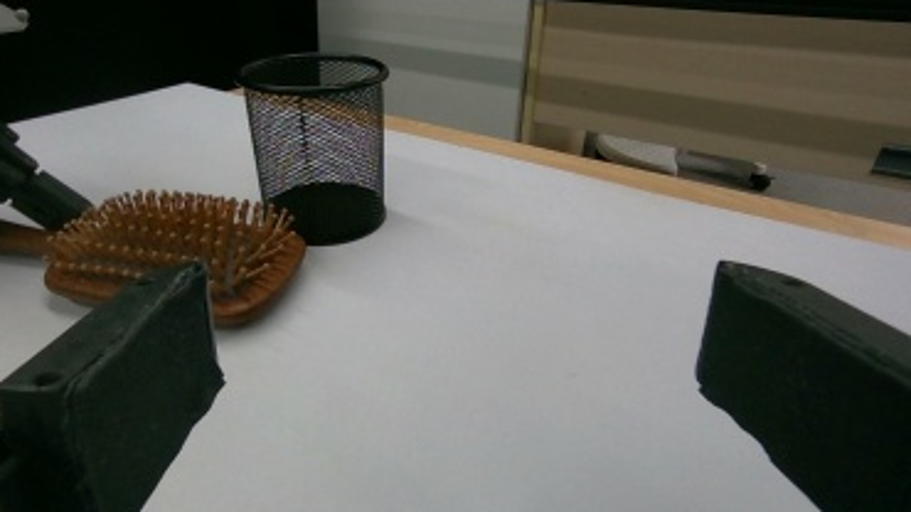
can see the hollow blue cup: no
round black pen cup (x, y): (316, 146)
